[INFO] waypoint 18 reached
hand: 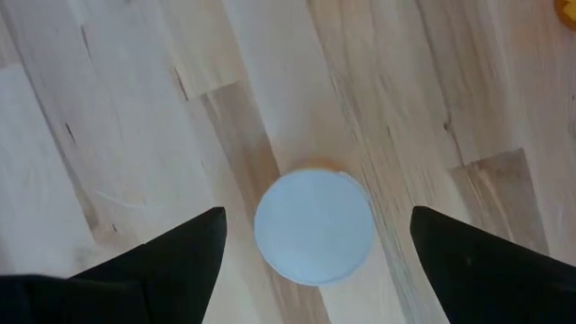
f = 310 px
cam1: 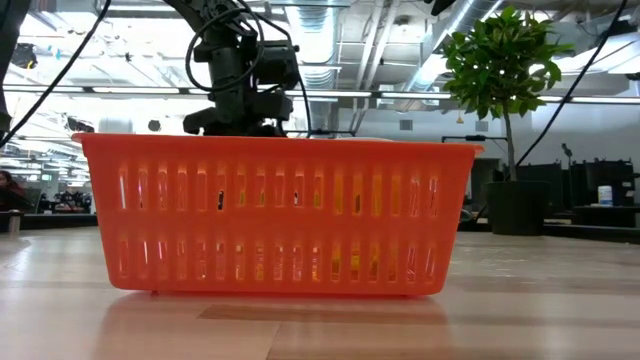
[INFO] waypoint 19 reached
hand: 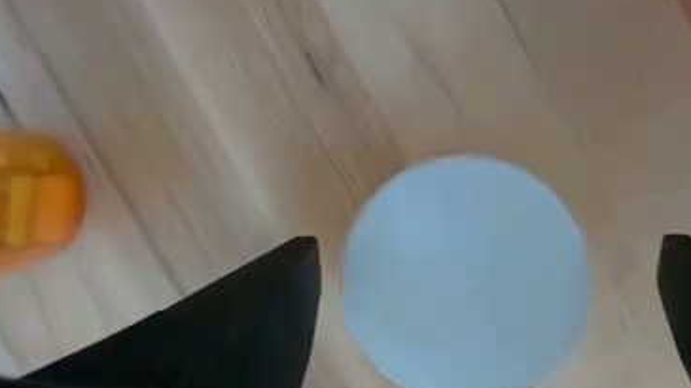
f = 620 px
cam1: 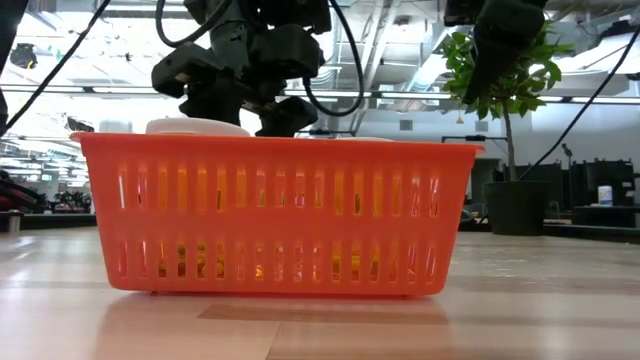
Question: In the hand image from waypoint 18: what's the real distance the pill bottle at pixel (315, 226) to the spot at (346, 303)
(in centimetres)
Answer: about 9.9 cm

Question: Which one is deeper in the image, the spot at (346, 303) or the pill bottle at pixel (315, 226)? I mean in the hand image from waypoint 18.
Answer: the spot at (346, 303)

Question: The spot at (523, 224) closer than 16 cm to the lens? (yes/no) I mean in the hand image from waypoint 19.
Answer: yes

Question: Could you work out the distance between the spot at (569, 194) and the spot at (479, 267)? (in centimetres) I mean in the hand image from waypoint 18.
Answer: about 14.2 cm

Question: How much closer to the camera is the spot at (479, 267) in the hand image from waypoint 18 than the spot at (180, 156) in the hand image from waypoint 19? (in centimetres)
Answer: 11.3 cm

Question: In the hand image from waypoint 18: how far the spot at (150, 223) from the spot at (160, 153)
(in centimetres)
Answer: about 4.5 cm

